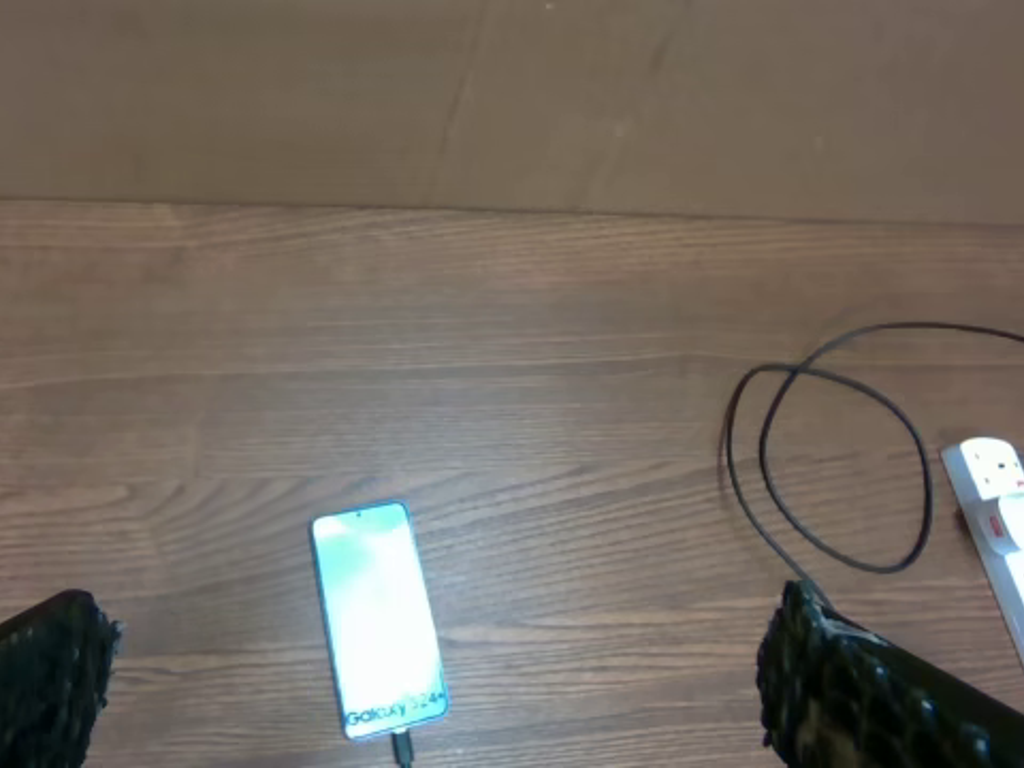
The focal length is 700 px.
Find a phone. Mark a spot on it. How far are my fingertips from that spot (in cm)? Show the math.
Where the fingertips would meet: at (438, 630), depth ≈ 9.5 cm
Phone: at (374, 600), depth ≈ 51.3 cm
Forward = object depth − fingertip depth = 51.3 − 9.5 = 41.8 cm
Right of the fingertips ≈ -5.2 cm
Down from the fingertips ≈ 12.5 cm
Distance = √(forward² + right² + down²) = √(41.8² + (-5.2)² + 12.5²) = 43.9 cm
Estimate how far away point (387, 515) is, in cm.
53.7
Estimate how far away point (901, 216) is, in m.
0.75
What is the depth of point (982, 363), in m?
0.71
